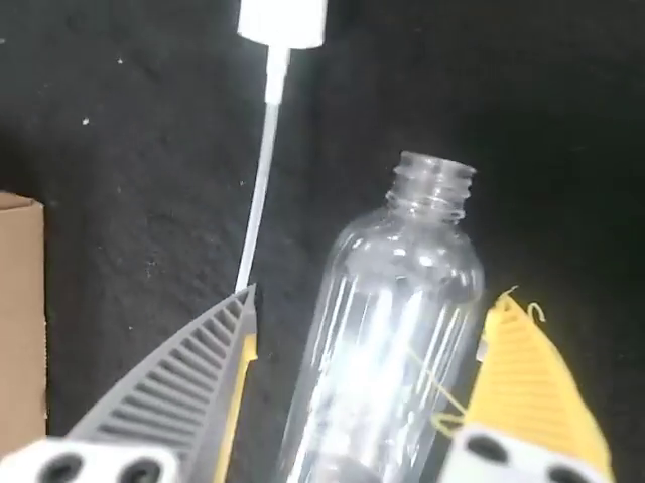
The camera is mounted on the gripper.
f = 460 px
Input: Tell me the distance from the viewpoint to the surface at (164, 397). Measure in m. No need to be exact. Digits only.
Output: 0.09
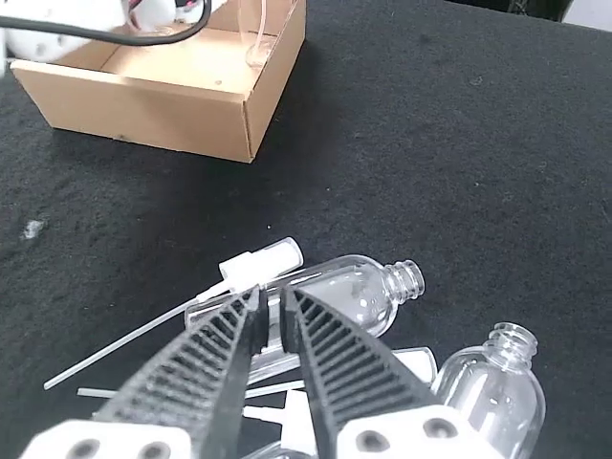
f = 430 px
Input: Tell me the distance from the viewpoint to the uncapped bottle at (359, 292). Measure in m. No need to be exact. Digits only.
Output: 0.19
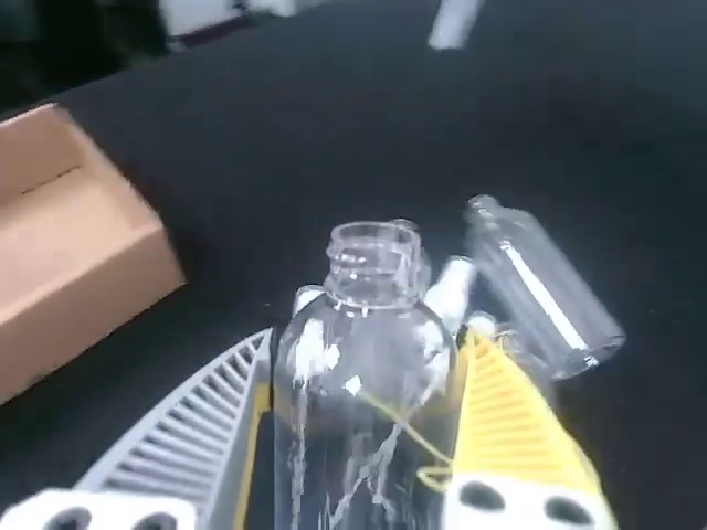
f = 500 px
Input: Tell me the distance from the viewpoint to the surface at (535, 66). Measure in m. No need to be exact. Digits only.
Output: 0.46
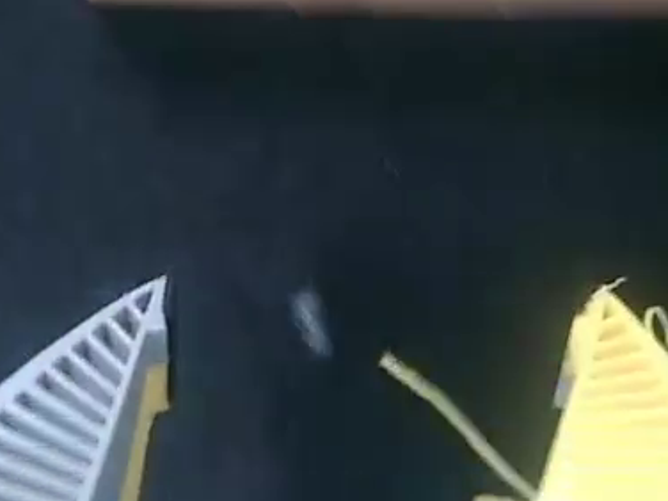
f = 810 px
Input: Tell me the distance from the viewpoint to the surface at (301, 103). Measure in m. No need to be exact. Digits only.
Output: 0.19
